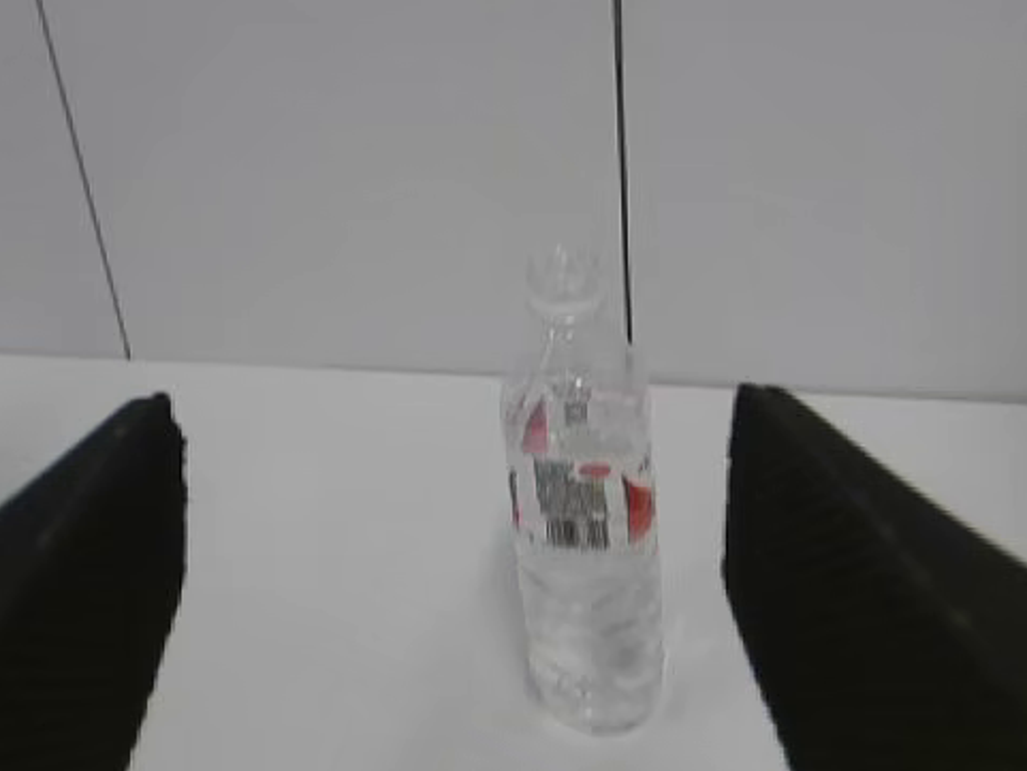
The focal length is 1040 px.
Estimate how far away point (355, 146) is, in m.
0.639
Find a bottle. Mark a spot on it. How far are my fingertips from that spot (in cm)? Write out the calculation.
Where the fingertips would meet: pixel (449, 462), depth ≈ 12.1 cm
Bottle: pixel (583, 507), depth ≈ 38.5 cm
Ahead = object depth - fingertip depth = 38.5 - 12.1 = 26.4 cm
Right of the fingertips ≈ 4.7 cm
Down from the fingertips ≈ 7.2 cm
Distance = sqrt(ahead^2 + right^2 + down^2) = sqrt(26.4^2 + 4.7^2 + 7.2^2) = 27.8 cm
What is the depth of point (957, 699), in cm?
7.1
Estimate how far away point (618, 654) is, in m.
0.423
